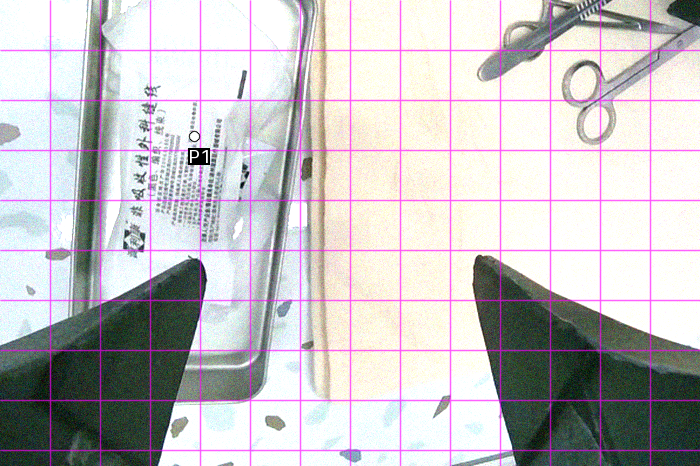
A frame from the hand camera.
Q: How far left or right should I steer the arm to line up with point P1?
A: 66 millimeters to the left.
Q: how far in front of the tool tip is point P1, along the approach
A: About 71 millimeters.
